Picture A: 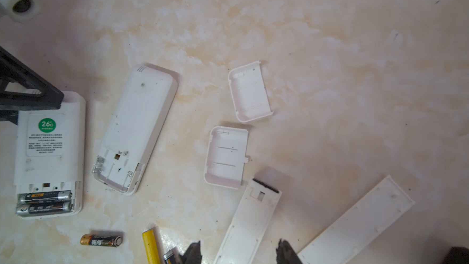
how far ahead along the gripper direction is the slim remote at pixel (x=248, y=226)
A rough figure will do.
I'd say 5 centimetres.
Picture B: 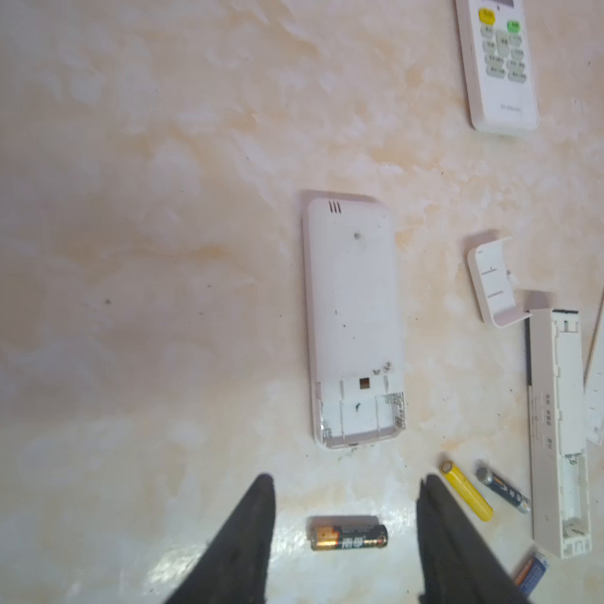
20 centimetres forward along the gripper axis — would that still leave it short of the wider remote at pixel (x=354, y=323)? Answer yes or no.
No
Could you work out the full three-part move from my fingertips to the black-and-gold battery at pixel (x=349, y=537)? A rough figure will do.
The move is 0 centimetres to the right, 10 centimetres down and 5 centimetres forward.
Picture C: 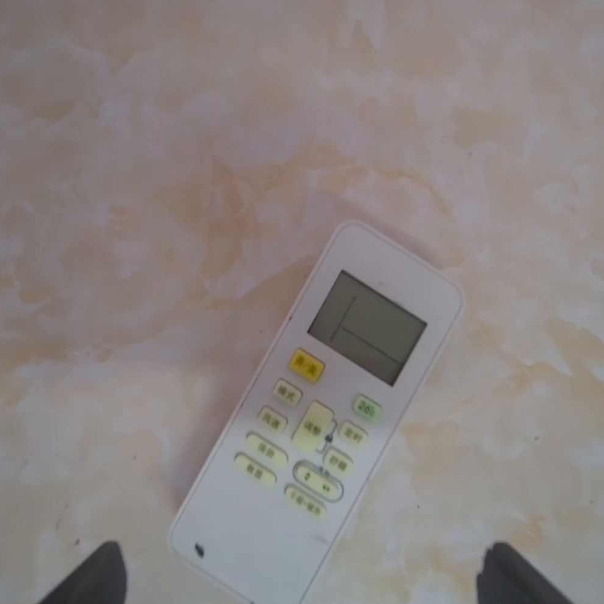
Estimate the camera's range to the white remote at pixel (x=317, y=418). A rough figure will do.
Around 14 centimetres.
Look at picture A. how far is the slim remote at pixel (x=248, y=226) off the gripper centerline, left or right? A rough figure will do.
About 1 centimetre to the right, I think.
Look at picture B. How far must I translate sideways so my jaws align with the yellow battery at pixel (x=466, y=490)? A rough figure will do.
Roughly 8 centimetres to the right.
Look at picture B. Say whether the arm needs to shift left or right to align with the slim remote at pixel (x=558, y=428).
From what I can see, right.
